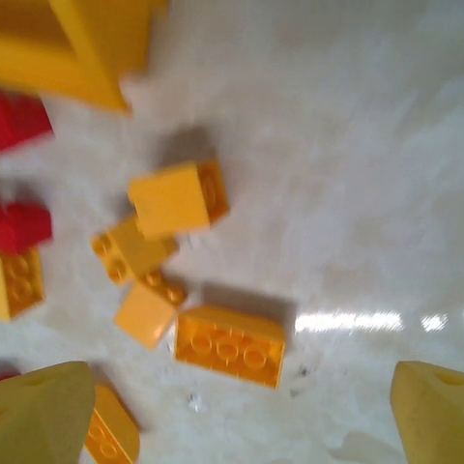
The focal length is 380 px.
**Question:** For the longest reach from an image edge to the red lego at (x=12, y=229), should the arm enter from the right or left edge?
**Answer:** right

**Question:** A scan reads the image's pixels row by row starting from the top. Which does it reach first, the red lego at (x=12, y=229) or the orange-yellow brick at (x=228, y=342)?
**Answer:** the red lego

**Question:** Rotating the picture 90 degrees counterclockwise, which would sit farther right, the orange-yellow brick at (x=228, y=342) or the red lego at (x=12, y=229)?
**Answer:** the orange-yellow brick

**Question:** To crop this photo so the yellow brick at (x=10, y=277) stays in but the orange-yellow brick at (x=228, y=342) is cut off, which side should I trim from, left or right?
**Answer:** right

